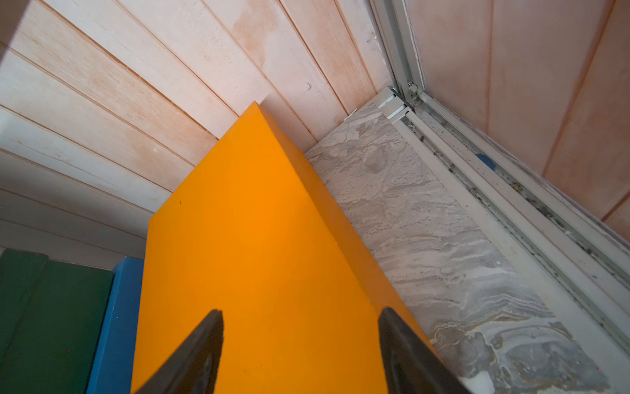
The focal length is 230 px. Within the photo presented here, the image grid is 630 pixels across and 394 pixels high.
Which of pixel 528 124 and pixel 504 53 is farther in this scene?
pixel 528 124

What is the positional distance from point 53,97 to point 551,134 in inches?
21.13

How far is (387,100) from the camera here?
0.363 m

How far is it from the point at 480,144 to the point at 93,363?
1.793 ft

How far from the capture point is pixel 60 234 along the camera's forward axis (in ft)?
1.327

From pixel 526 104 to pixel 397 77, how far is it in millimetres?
169

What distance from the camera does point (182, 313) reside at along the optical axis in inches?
8.60

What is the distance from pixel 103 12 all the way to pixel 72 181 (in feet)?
0.858

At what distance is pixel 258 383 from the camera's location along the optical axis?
5.89 inches

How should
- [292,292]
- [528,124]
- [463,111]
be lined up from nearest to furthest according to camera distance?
[292,292] < [528,124] < [463,111]

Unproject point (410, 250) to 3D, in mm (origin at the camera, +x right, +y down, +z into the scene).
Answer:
(99, 52, 243)

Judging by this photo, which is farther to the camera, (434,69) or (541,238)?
(434,69)

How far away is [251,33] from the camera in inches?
10.91

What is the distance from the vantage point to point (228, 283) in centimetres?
20.0

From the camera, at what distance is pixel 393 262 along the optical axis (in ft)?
0.812

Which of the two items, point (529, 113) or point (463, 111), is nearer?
point (529, 113)

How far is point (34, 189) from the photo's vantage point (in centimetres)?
33.4

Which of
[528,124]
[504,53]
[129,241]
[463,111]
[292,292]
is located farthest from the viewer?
[129,241]

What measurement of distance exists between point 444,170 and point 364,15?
0.215 meters

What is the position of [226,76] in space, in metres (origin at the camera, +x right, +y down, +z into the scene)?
(-0.122, -0.154, 0.302)

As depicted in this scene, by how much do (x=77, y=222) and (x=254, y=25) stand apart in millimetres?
456

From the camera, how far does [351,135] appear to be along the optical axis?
35.0cm

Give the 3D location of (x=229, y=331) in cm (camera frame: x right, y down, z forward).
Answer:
(-6.9, 10.0, 17.9)
